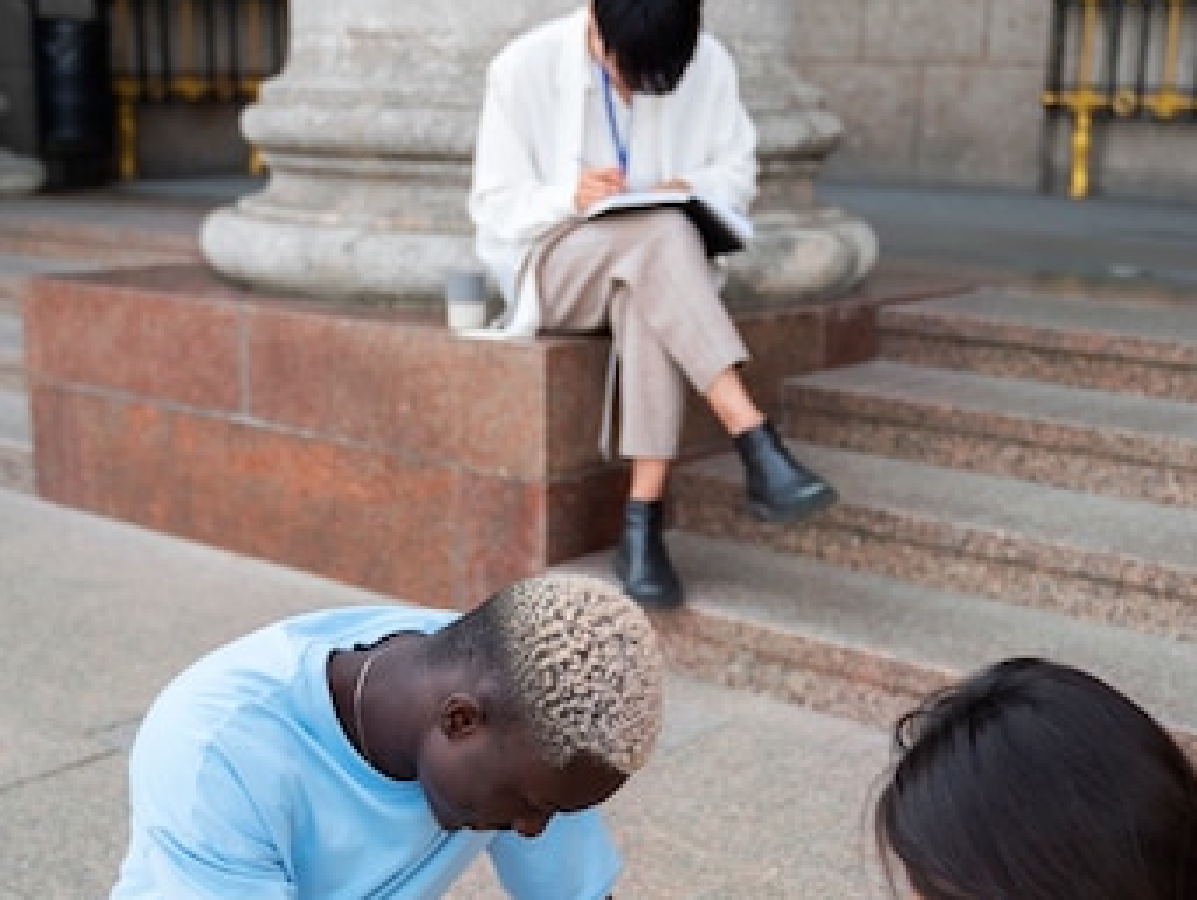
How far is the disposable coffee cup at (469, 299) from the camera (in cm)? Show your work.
Edge pixels: (466, 270), (466, 335)
True size ≈ 17.1 cm
Size in pixels = 335 − 270 = 65 px
Focal length ≈ 1950 px
Depth = focal length × true size ÷ size in pixels = 1950 × 17.1 ÷ 65 = 513.0 cm
